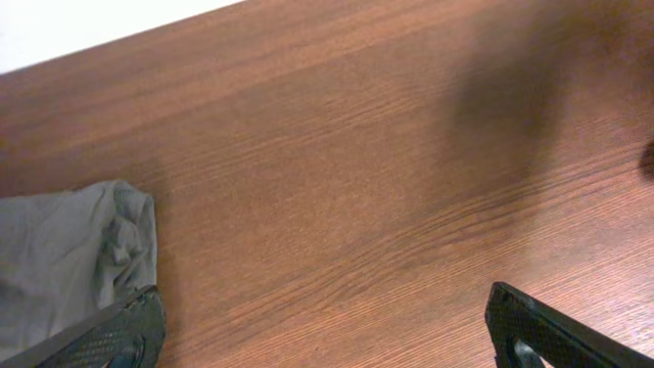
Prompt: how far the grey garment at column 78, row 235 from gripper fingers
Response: 300 millimeters

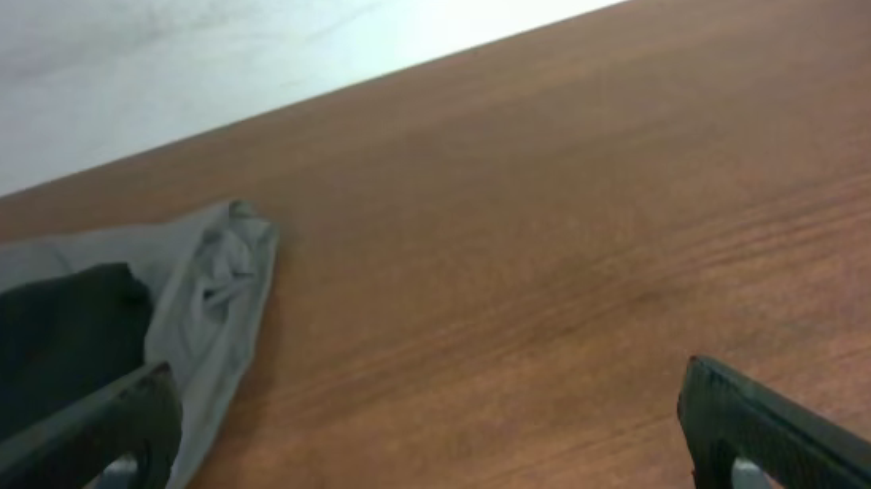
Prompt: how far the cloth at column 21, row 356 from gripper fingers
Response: 290 millimeters

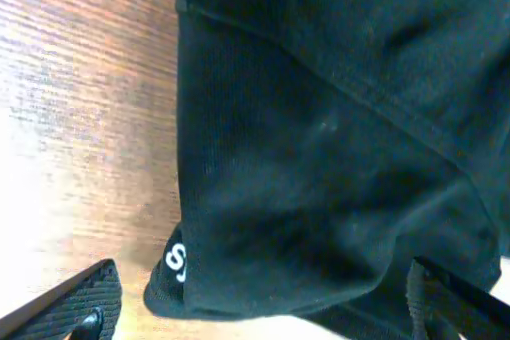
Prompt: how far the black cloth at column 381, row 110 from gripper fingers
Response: 74 millimeters

